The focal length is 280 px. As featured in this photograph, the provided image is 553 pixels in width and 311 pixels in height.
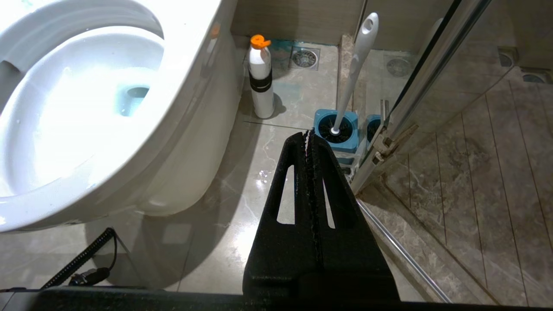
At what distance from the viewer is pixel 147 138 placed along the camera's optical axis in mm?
365

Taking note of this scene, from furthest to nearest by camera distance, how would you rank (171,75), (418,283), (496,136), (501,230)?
1. (496,136)
2. (501,230)
3. (418,283)
4. (171,75)

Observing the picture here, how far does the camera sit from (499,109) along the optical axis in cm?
86.4

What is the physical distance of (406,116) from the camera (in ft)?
1.22

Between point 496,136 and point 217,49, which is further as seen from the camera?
point 496,136

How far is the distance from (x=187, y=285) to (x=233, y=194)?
24.4 centimetres

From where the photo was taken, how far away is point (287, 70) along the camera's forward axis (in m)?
0.94

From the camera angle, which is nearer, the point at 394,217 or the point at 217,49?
the point at 217,49

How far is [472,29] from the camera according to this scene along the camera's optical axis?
0.24 metres

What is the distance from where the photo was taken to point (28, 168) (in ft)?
1.49

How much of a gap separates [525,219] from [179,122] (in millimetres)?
861

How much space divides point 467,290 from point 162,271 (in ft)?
2.28

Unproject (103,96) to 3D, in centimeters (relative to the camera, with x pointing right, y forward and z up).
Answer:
(-37.6, 59.5, 13.0)

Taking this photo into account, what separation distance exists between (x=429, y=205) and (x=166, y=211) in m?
0.67

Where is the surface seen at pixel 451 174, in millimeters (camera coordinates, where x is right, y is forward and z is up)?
(468, 753, -48)

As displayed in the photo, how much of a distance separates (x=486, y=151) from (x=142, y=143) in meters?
0.88

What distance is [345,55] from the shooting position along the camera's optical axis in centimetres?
90.7

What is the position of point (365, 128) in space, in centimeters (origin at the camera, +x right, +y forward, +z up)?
(17.8, 57.1, 5.7)

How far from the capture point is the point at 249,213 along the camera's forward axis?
736 millimetres

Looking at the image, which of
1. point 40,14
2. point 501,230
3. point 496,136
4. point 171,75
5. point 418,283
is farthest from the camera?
point 496,136

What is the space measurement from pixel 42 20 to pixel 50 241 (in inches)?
21.46

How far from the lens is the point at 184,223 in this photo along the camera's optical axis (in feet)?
2.39

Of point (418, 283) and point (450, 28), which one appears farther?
point (418, 283)
